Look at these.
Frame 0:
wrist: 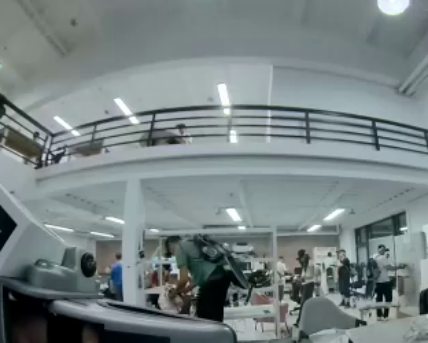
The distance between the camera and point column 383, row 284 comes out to 2.55 m.
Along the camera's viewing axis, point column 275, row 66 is 4.12 m out.
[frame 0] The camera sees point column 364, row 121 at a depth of 3.22 m.
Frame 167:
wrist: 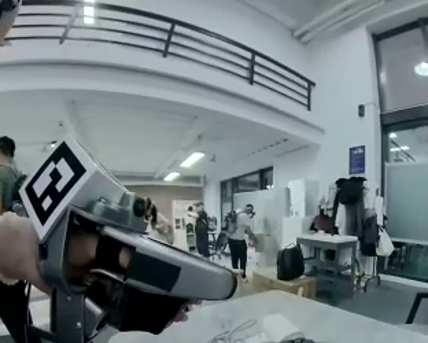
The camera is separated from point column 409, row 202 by 2.06 m.
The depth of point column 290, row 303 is 0.57 m.
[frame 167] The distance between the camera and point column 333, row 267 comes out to 1.83 m.
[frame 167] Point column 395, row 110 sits 2.47 m from the camera.
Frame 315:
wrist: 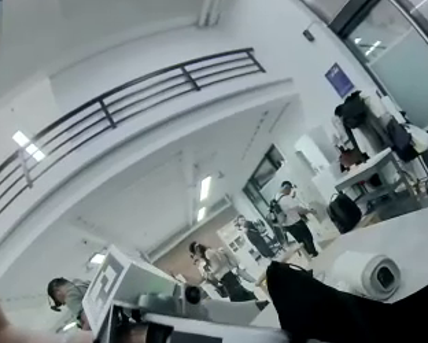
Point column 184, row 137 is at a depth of 2.87 m.
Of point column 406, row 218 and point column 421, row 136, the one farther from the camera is point column 421, row 136.
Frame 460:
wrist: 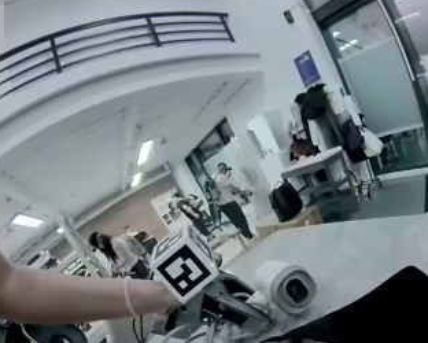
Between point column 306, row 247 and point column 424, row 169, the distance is 2.86 m.
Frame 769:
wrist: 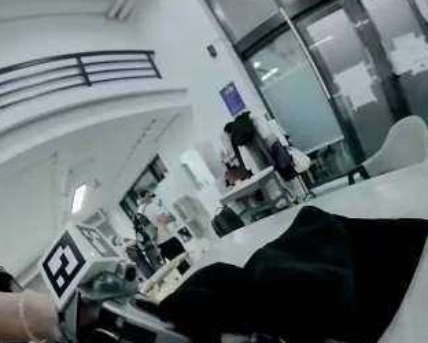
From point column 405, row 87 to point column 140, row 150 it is 4.86 m.
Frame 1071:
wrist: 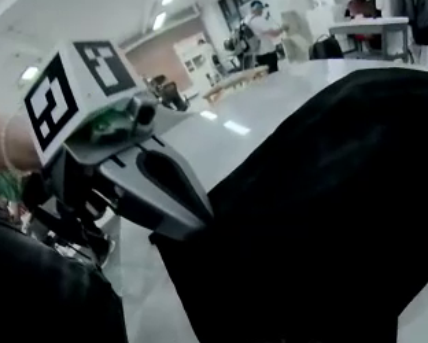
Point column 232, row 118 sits 0.45 m from the camera.
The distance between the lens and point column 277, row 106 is 0.39 m.
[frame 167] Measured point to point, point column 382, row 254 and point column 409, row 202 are 1.01 m apart.
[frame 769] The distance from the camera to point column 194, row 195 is 3.83 m.
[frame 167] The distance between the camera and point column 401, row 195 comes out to 2.20 m.
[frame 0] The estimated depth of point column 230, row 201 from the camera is 4.76 m.
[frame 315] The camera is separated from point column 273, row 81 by 3.35 m.
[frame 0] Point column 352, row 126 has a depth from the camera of 3.22 m.
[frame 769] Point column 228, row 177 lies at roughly 3.33 m from the camera.
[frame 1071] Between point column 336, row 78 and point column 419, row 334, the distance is 0.48 m.
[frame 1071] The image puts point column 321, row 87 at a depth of 0.39 m.
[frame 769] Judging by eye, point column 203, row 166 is 3.67 m from the camera.
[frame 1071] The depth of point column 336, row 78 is 0.40 m.
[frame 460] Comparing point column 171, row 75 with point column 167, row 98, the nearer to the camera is point column 171, row 75.
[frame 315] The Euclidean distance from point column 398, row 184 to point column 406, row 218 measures 1.77 m.
